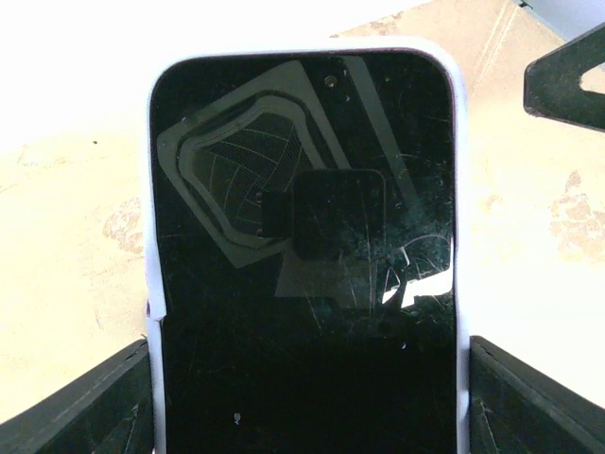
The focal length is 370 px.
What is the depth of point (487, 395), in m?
0.065
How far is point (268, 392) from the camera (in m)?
0.087
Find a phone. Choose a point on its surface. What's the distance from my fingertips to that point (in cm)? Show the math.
Where the fingertips would meet: at (308, 359), depth ~ 9.5 cm
Phone: at (307, 333), depth ~ 8.7 cm
Forward = object depth - fingertip depth = 8.7 - 9.5 = -0.8 cm
Right of the fingertips ~ 0.0 cm
Down from the fingertips ~ -0.9 cm
Straight-line distance = sqrt(forward**2 + right**2 + down**2) = sqrt((-0.8)**2 + 0.0**2 + (-0.9)**2) = 1.2 cm
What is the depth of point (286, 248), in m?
0.087
